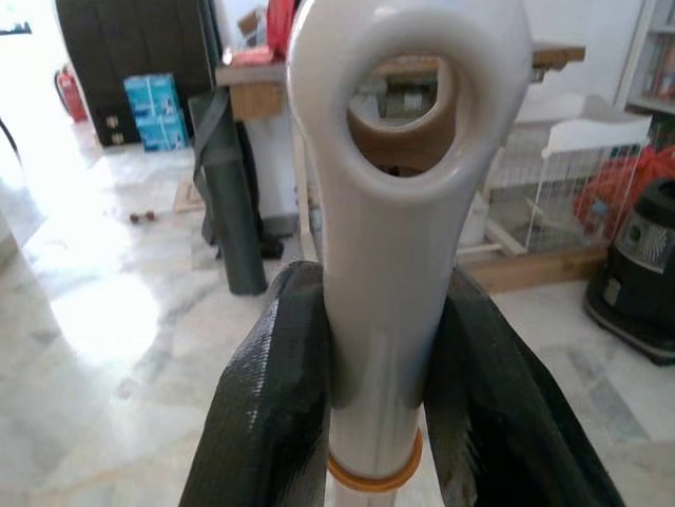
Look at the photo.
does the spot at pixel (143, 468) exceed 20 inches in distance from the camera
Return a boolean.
True

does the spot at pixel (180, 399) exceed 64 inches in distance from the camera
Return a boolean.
False

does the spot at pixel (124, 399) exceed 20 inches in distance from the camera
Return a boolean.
True

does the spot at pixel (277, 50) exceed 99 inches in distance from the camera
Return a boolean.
False

